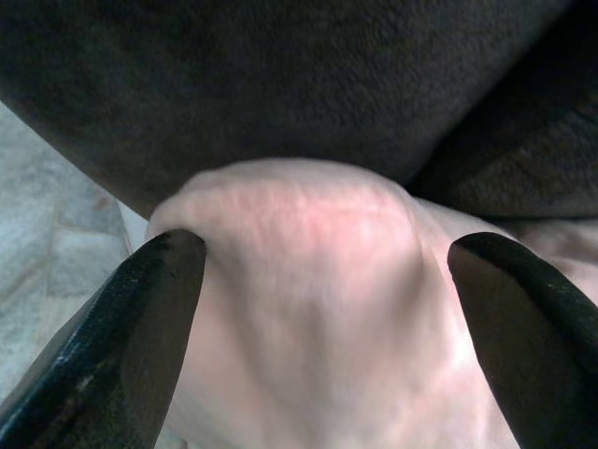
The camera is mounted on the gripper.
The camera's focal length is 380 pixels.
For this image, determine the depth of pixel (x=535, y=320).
2.7 inches
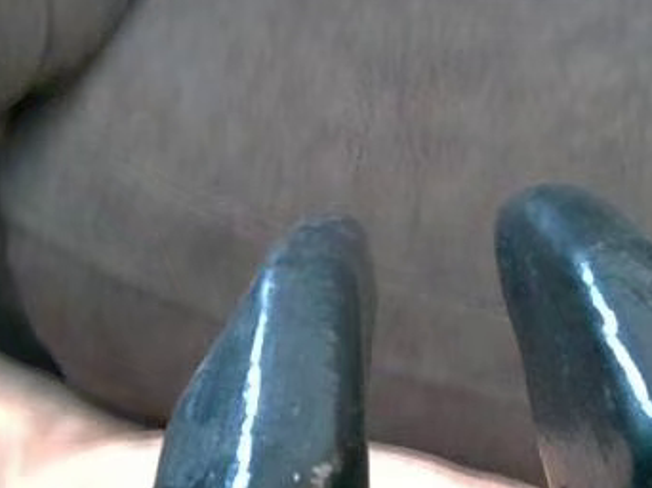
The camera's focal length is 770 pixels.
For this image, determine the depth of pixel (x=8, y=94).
10.8 inches
